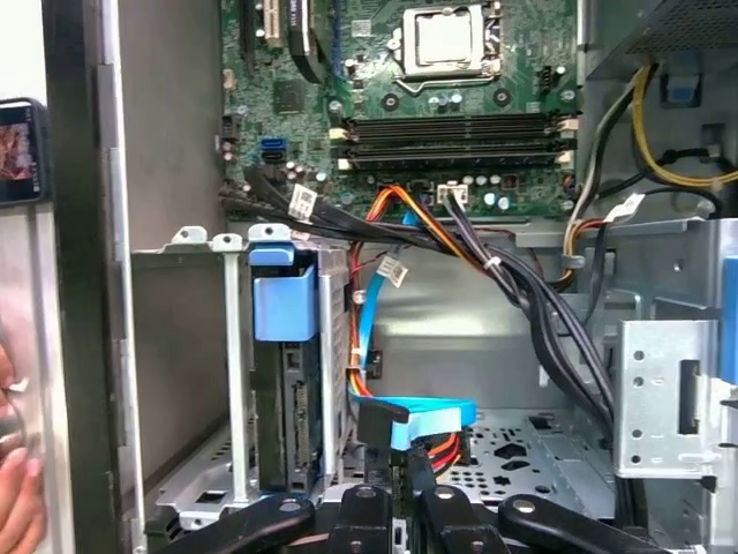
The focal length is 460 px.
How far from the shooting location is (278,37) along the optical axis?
306 mm

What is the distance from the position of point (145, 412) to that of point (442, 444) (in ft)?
0.48

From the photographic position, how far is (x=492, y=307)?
33.4 cm

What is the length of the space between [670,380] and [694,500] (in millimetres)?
55

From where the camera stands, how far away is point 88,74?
0.17 m

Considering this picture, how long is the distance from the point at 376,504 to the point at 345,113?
27.1cm

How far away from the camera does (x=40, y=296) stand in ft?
1.20

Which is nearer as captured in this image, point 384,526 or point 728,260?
point 384,526

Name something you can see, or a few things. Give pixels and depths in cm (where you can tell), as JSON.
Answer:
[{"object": "disk", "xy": [291, 394], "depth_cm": 19.4}, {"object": "blue flat cable", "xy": [429, 411]}]

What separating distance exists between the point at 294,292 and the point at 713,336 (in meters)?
0.16

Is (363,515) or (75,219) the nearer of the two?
(363,515)

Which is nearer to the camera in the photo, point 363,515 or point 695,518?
point 363,515

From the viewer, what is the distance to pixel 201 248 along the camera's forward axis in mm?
196

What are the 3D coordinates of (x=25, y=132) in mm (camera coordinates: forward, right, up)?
(345, -262, 115)

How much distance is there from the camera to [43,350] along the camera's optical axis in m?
0.37

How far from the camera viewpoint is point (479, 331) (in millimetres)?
336

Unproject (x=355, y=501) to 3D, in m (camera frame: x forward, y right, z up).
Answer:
(0.109, -0.003, -0.052)

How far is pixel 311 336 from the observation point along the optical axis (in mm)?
194
